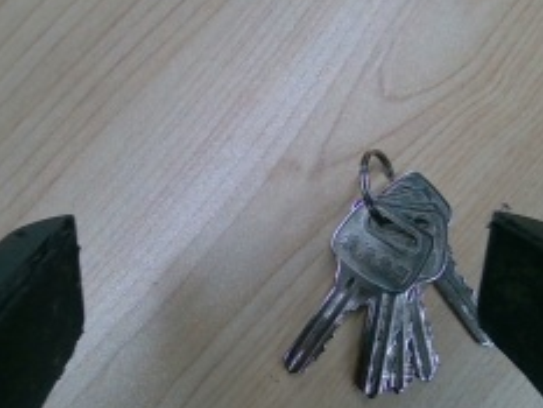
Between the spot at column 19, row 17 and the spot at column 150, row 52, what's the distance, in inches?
Just about 1.7 inches.
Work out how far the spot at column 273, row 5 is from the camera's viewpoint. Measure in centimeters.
Roughly 15.6 centimeters.
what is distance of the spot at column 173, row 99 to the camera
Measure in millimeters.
The camera is 151 millimeters from the spot at column 173, row 99.
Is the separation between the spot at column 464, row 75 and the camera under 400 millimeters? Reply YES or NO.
YES
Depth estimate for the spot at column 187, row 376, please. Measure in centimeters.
13.8 centimeters from the camera.
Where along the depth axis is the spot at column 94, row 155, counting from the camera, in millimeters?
148 millimeters from the camera.
